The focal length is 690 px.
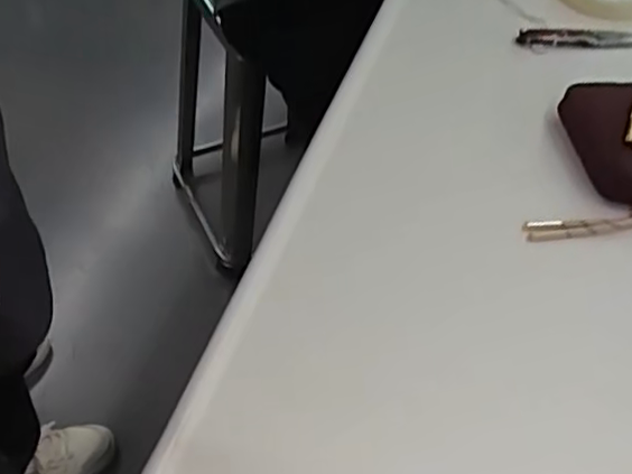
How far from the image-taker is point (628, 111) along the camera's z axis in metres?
0.550

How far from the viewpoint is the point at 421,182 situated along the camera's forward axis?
0.532 metres

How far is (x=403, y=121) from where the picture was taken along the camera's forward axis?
548 millimetres

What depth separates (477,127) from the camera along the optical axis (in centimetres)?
56.3

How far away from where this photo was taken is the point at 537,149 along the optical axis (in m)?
0.571

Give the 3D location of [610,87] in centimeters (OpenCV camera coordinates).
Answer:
(22.1, -10.9, 59.1)

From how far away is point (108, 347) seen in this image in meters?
1.568

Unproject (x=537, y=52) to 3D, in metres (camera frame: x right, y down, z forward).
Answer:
(0.186, -0.154, 0.660)

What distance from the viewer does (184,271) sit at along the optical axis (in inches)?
66.88

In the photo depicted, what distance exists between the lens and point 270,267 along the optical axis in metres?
0.465

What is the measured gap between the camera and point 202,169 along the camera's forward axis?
71.03 inches
